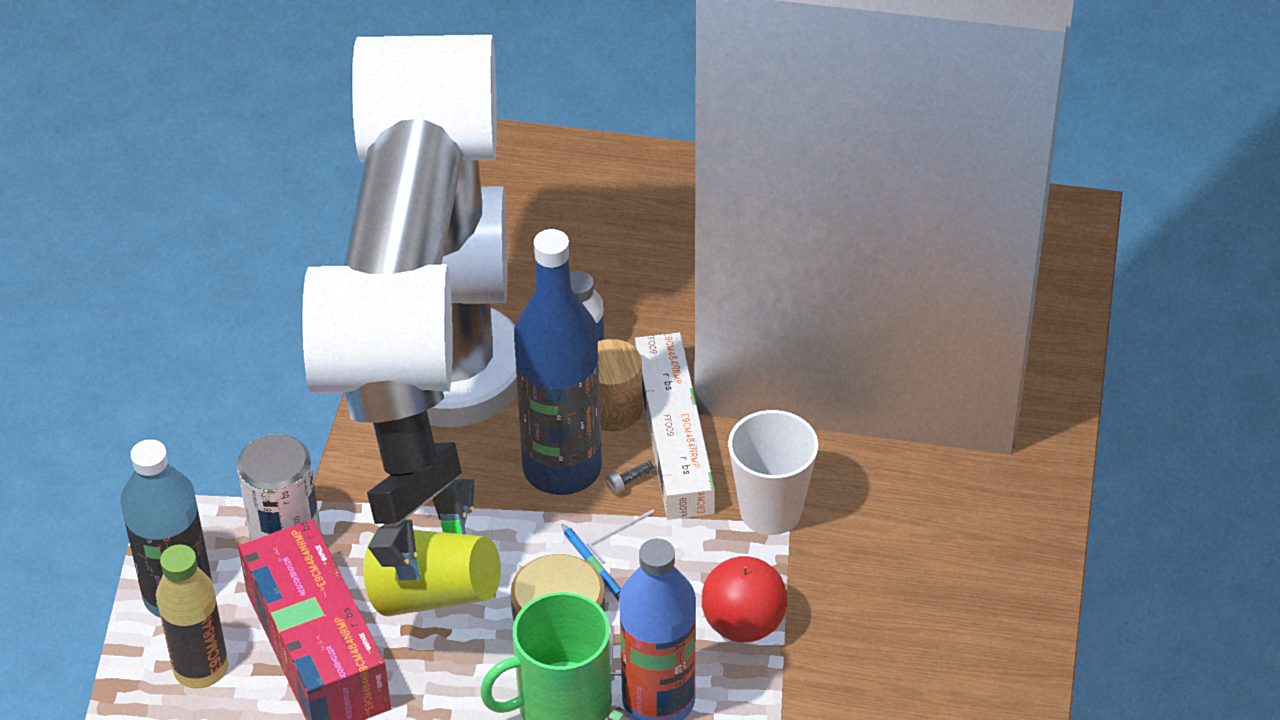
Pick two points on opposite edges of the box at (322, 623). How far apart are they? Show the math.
Physical span ≈ 8.4 cm
Edge pixels: (272, 647), (357, 607)
Apparent span = √((357 − 272)² + (647 − 607)²) = 94 px
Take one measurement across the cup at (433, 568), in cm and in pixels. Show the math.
Physical span ≈ 11.8 cm
Edge pixels: (364, 576), (500, 562)
Apparent span = √((500 − 364)² + (576 − 562)²) = 137 px
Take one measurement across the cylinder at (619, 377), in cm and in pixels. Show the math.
Physical span ≈ 8.6 cm
Edge pixels: (619, 340), (621, 429)
Apparent span = √((621 − 619)² + (429 − 340)²) = 89 px
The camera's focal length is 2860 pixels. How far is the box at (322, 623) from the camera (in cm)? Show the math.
Distance = focal length × physical span / apparent span = 2860 × 8.4 / 94 = 255.6 cm
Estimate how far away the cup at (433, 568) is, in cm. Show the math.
Distance = focal length × physical span / apparent span = 2860 × 11.8 / 137 = 246.3 cm
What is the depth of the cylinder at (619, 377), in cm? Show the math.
Distance = focal length × physical span / apparent span = 2860 × 8.6 / 89 = 276.4 cm
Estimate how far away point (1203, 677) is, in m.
3.459
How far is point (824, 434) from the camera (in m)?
2.746
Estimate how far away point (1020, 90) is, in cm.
239.0
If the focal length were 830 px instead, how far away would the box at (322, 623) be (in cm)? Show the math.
Distance = focal length × physical span / apparent span = 830 × 8.4 / 94 = 74.2 cm
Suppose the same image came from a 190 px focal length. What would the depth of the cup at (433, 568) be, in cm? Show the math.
Distance = focal length × physical span / apparent span = 190 × 11.8 / 137 = 16.4 cm
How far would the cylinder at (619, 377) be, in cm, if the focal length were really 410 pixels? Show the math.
Distance = focal length × physical span / apparent span = 410 × 8.6 / 89 = 39.6 cm
